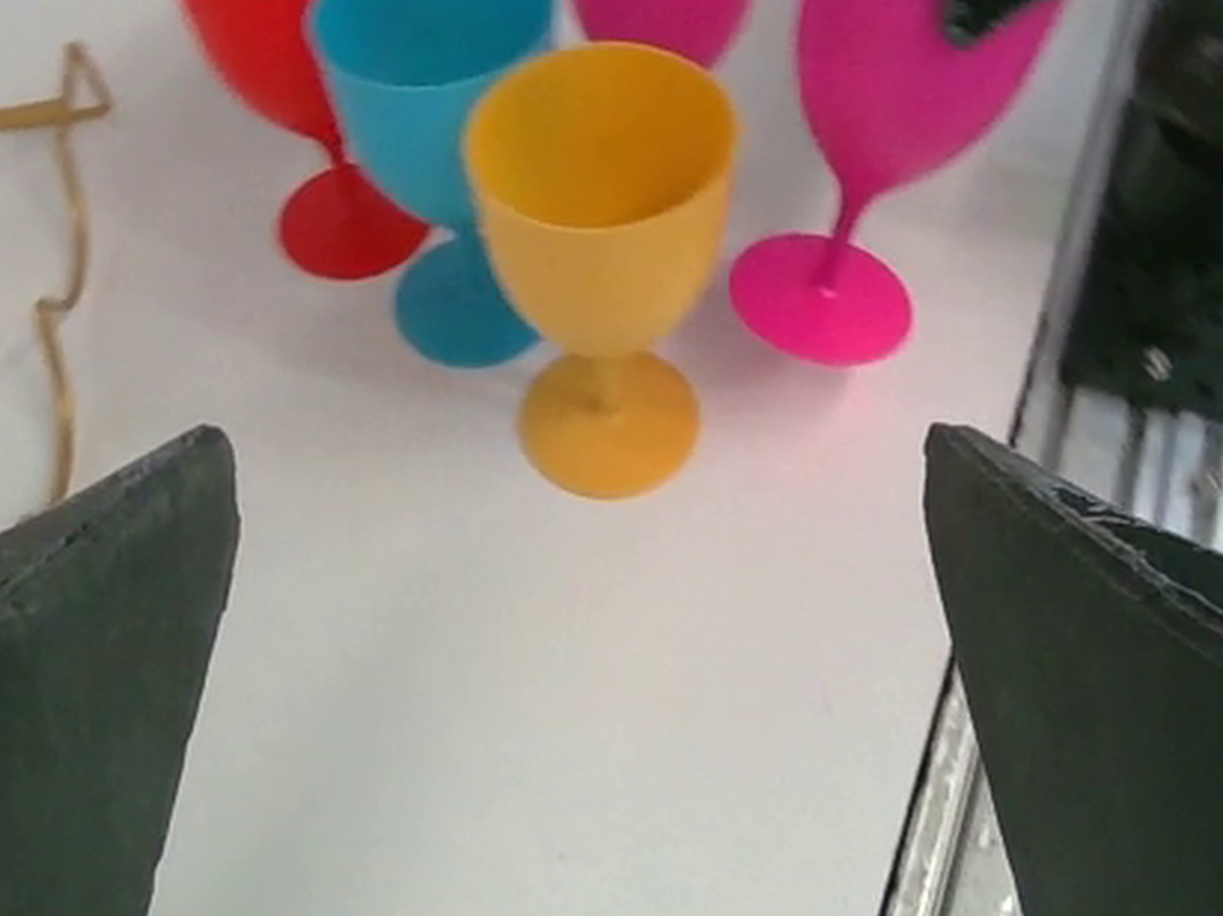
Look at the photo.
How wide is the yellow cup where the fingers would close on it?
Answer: About 2.7 inches.
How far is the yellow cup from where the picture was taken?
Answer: About 15.8 inches.
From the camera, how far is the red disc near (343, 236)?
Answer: About 21.6 inches.
